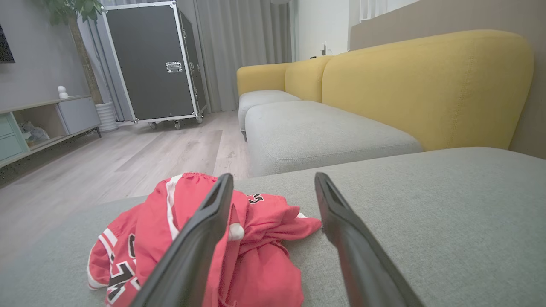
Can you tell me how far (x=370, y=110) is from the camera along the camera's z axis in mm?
1031

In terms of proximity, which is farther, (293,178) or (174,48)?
(174,48)

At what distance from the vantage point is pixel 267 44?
128.17 inches

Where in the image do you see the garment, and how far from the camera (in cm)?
(256, 238), 20.2 cm

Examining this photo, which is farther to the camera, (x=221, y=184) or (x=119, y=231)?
(x=119, y=231)

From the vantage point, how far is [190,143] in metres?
1.941

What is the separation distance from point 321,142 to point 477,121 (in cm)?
49.0

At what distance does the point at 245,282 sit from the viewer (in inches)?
6.74

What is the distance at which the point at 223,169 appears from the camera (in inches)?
53.70

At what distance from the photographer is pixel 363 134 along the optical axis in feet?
2.358

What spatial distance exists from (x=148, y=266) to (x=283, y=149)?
0.533 meters

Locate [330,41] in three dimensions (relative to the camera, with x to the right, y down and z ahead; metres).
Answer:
(0.553, -1.175, 1.989)

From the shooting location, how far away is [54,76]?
84.47 inches

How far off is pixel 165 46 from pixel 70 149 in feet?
4.697

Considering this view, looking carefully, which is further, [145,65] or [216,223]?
[145,65]

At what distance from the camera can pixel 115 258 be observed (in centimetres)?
19.4

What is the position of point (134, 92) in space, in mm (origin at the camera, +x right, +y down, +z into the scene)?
(-1510, -770, 2223)

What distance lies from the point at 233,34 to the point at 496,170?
139.02 inches
